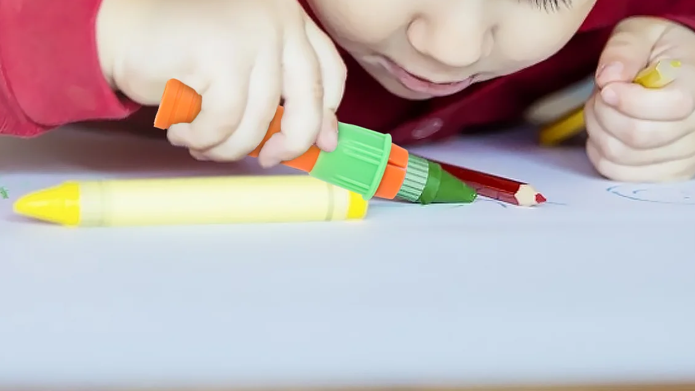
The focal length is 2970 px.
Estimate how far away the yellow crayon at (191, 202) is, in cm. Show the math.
Edge pixels: (14, 205), (360, 196)
Actual span parallel to the image plane ≈ 9.0 cm
Span in the image = √((360 − 14)² + (205 − 196)²) = 346 px
Distance from the camera = focal length × actual span / span in the image = 2970 × 9.0 / 346 = 77.3 cm
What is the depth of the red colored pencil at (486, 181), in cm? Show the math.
Edge pixels: (443, 169), (541, 194)
Actual span parallel to the image plane ≈ 2.8 cm
Span in the image = √((541 − 443)² + (194 − 169)²) = 101 px
Distance from the camera = focal length × actual span / span in the image = 2970 × 2.8 / 101 = 82.3 cm
